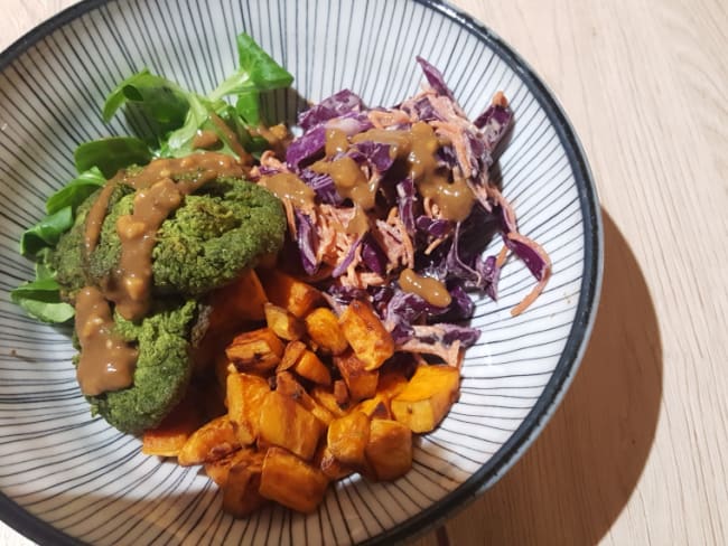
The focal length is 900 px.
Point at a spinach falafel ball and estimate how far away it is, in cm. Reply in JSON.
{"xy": [202, 236], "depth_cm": 28.2}
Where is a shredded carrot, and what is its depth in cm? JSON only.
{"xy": [540, 282], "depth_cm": 28.9}
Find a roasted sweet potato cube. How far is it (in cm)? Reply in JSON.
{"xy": [366, 335], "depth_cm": 29.0}
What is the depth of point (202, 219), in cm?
28.1
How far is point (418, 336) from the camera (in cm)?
30.6
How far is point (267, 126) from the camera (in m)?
0.355
